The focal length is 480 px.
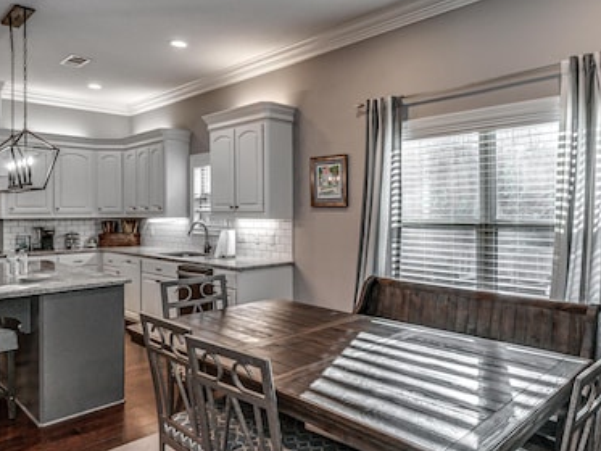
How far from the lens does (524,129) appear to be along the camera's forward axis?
290 cm

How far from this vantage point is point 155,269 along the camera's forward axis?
5.61 metres

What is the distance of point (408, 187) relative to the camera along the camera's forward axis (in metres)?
3.63

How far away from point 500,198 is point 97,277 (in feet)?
9.70

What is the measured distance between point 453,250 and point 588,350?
1.34 m

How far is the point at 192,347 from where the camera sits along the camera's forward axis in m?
1.63

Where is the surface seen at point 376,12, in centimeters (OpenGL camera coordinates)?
(61, 168, -374)

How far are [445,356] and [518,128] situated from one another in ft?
5.60

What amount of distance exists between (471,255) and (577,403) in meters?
2.13

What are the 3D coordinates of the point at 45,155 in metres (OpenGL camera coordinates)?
(-3.09, 0.87, -6.48)

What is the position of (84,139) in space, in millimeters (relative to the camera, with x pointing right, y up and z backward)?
(-2790, 1139, -6852)

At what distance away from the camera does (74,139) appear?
677cm

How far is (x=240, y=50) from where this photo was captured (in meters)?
4.83

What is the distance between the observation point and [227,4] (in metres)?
3.74

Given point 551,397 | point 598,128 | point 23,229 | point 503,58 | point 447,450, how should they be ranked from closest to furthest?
1. point 447,450
2. point 551,397
3. point 598,128
4. point 503,58
5. point 23,229

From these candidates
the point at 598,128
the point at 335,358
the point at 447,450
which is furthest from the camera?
the point at 598,128

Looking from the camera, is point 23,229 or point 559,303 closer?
point 559,303

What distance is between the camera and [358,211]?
4.07 meters

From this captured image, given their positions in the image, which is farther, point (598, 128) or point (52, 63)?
point (52, 63)

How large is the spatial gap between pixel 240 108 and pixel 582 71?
3.15m

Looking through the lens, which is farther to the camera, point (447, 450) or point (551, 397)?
point (551, 397)

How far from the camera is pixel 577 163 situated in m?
2.52

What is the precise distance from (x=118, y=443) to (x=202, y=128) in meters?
3.90
